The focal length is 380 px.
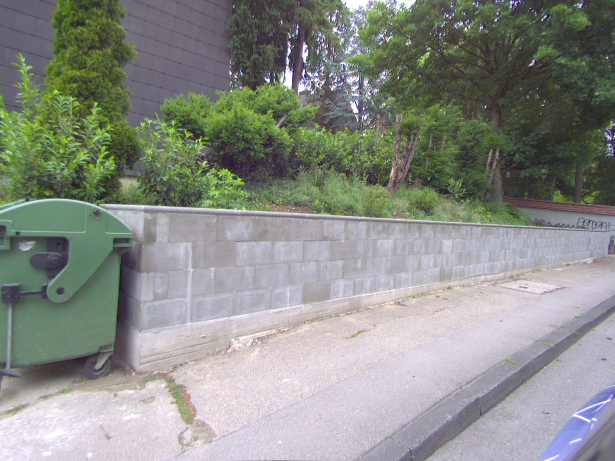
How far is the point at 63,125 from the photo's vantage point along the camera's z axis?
4.29 metres

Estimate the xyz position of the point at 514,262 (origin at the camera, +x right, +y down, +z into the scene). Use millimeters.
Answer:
(5006, 747, 9685)

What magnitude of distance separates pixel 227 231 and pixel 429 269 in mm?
4202

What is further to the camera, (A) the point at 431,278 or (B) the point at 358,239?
(A) the point at 431,278

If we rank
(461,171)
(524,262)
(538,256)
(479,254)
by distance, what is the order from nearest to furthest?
(479,254), (524,262), (538,256), (461,171)

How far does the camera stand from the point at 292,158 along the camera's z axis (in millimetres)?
8972

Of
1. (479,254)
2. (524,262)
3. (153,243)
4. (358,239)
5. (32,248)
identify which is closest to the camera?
(32,248)

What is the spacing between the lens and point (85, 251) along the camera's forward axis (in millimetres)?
2783

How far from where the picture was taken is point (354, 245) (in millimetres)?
5263

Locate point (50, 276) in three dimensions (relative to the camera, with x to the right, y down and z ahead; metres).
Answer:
(-1.91, 0.33, 2.70)

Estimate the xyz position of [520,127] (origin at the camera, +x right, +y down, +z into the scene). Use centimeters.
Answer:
(943, -443, 1768)

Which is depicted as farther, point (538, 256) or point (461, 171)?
point (461, 171)

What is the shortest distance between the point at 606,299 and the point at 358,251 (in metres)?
5.22

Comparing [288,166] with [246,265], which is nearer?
[246,265]

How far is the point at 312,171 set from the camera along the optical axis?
8019mm

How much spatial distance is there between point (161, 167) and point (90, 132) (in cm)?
88

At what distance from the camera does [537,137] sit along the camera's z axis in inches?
675

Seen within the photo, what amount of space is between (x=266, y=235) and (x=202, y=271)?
2.80 feet

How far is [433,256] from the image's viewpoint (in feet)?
22.5

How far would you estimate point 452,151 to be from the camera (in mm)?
14124

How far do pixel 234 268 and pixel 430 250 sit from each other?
4017 mm

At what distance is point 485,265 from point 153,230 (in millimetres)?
7339

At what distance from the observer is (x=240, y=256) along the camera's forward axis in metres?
3.95
